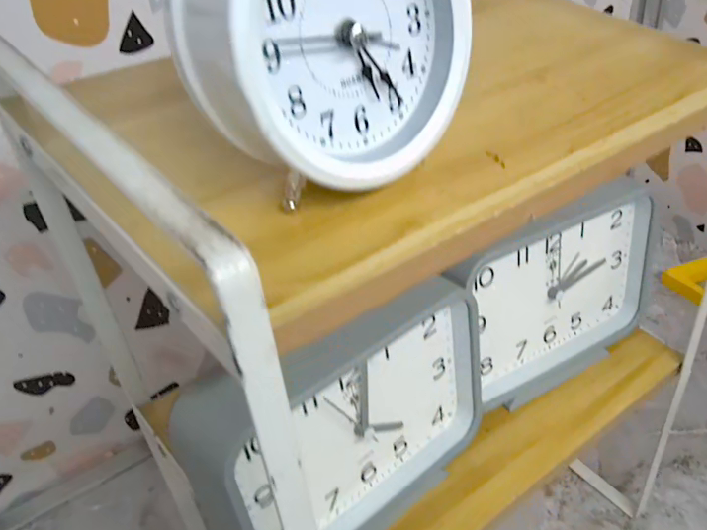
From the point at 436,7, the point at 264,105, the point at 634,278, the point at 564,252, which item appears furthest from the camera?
the point at 634,278

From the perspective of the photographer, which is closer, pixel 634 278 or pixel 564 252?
pixel 564 252

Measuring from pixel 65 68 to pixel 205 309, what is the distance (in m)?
0.361

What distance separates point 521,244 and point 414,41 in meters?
0.143

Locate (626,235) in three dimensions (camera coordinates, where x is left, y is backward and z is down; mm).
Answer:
(-167, -391, -16)

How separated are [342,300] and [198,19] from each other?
0.080m

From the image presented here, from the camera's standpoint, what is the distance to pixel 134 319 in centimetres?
59.7

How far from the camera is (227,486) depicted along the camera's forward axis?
25.5cm

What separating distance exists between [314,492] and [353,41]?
170mm

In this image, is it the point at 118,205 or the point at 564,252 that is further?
the point at 564,252

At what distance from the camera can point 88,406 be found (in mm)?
604

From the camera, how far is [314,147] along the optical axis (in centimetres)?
21.2

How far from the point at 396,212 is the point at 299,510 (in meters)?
0.100

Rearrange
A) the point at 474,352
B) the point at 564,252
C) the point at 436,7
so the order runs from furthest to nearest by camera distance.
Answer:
the point at 564,252 > the point at 474,352 > the point at 436,7

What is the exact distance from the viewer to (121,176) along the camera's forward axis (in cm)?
20.7

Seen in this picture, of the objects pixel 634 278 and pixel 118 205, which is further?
pixel 634 278

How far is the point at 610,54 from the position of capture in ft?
1.085

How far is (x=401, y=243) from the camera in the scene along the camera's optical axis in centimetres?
21.7

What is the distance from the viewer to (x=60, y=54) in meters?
0.499

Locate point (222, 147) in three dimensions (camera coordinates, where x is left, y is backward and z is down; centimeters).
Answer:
(4.6, -27.3, -3.8)

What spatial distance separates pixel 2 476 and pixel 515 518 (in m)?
0.423

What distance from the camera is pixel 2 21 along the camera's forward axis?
0.477 m

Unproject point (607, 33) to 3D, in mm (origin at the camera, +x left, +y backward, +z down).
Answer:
(-135, -356, -112)
